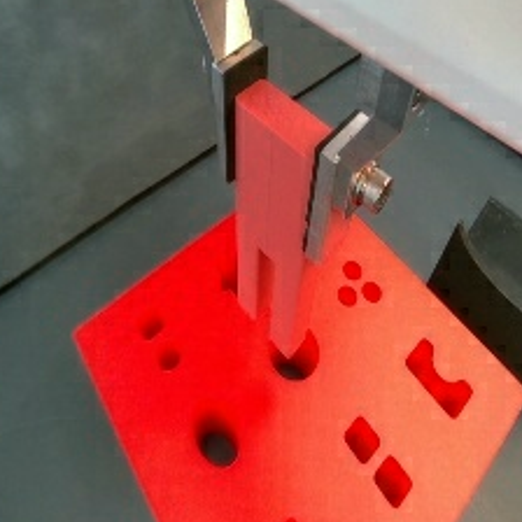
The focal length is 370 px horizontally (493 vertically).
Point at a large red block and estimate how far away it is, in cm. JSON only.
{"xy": [367, 448], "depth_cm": 24.1}
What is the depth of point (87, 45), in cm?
35.0
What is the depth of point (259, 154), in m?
0.131
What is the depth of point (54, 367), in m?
0.300
